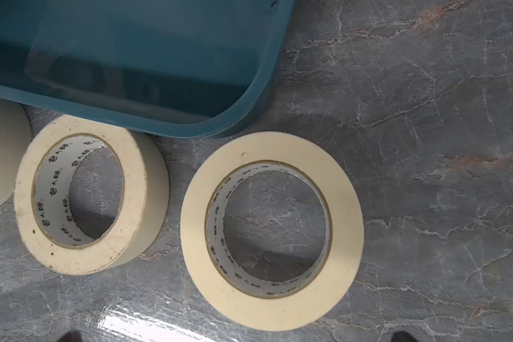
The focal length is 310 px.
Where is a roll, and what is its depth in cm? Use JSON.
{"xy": [60, 245], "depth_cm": 22.7}
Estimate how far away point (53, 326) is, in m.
0.264
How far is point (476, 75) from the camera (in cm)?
20.5
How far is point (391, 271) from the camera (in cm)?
20.5
